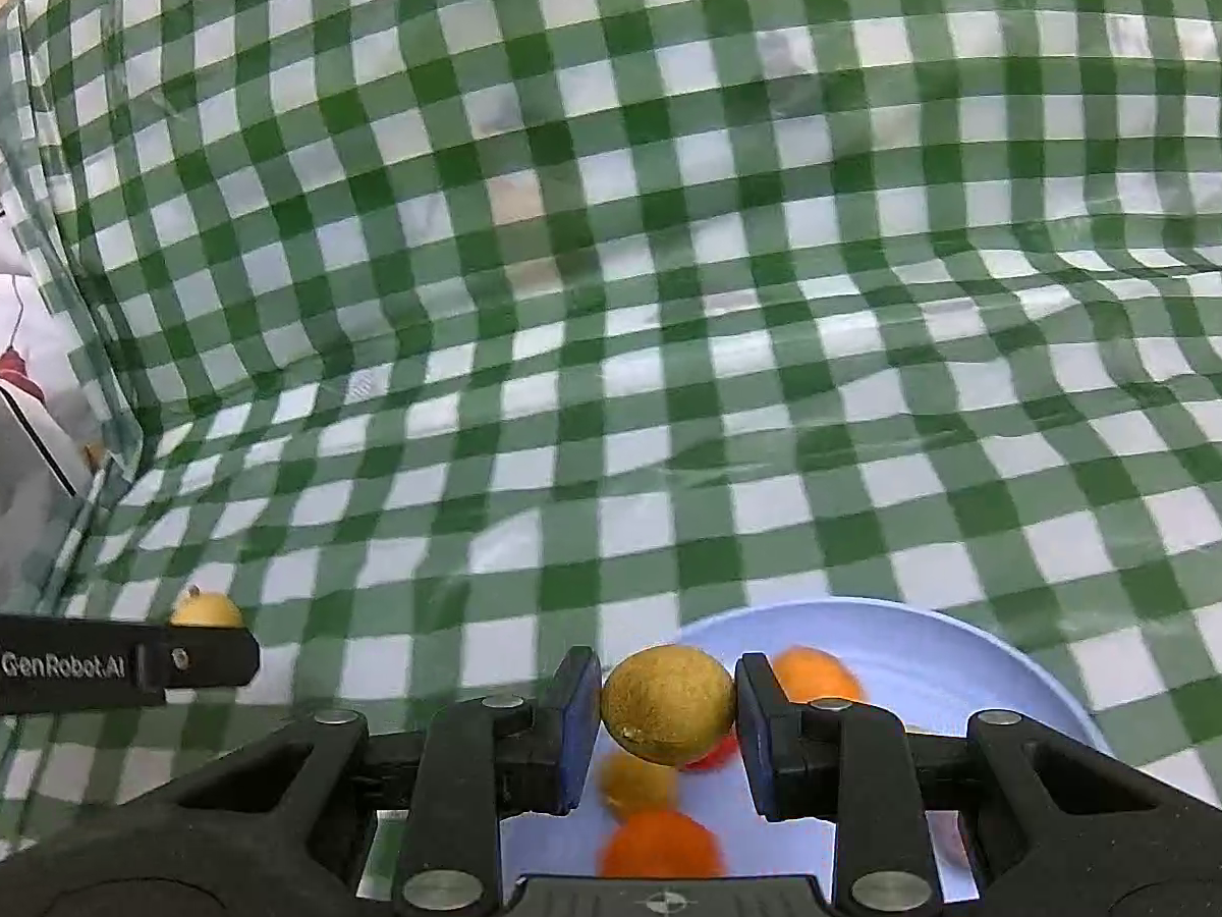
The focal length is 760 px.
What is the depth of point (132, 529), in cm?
41.7
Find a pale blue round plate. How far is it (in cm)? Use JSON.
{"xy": [1002, 654], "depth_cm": 23.7}
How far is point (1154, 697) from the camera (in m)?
0.24
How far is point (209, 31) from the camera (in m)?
0.37
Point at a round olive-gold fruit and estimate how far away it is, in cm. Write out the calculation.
Position in the image: (668, 705)
Edge pixels: (652, 763), (685, 645)
Size in pixels = sqrt((685 - 652)**2 + (763 - 645)**2) = 123 px
Real size ~ 2.2 cm
Distance = focal length * real size / size in pixels = 760 * 2.2 / 123 = 13.6 cm
